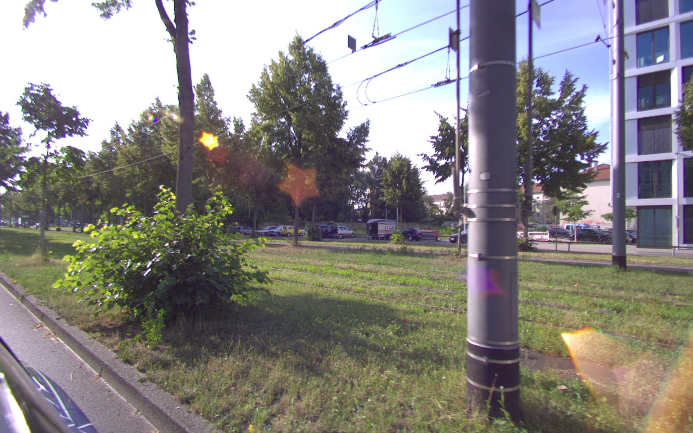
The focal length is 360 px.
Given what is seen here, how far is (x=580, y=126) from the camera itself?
2010 centimetres

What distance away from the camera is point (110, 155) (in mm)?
38403

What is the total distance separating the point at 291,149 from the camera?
22.2 m

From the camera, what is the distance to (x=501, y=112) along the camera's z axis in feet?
7.73

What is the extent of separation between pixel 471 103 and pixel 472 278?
7.58 m

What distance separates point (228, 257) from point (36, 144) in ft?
36.0

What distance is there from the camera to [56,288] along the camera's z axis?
287 inches

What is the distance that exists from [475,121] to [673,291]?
8.56m

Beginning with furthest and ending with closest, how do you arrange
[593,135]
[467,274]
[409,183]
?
[409,183] → [593,135] → [467,274]

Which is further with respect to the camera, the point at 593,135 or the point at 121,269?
the point at 593,135

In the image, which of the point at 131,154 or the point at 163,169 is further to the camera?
the point at 163,169

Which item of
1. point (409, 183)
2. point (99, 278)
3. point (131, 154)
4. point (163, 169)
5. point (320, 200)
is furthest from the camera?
point (320, 200)

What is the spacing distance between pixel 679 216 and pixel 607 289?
26.7 m

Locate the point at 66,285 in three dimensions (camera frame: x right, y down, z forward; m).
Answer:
(-5.83, 1.45, 7.64)

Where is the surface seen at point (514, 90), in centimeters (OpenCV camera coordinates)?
(114, -80, 237)

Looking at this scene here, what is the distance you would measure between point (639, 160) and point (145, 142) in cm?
4086

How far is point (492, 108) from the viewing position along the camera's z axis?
7.77 feet

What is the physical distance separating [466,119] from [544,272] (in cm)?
971

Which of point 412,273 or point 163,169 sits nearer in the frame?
point 412,273

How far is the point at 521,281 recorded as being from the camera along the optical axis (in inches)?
365

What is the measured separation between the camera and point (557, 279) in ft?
30.6

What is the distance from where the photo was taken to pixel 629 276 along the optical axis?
9716 mm

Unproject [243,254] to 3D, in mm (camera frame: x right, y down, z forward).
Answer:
(-1508, 598, 5565)
